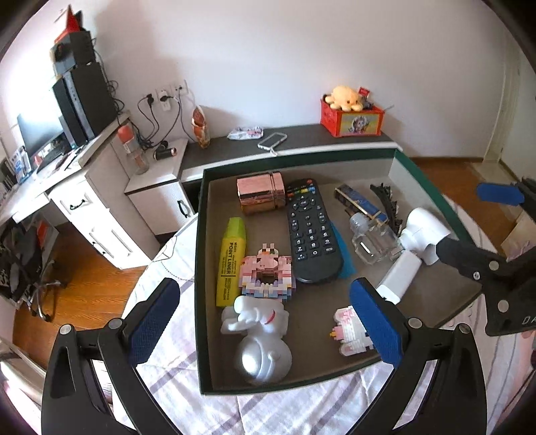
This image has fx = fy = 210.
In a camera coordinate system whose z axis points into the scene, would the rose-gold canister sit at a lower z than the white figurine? No.
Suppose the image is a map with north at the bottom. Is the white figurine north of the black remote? Yes.
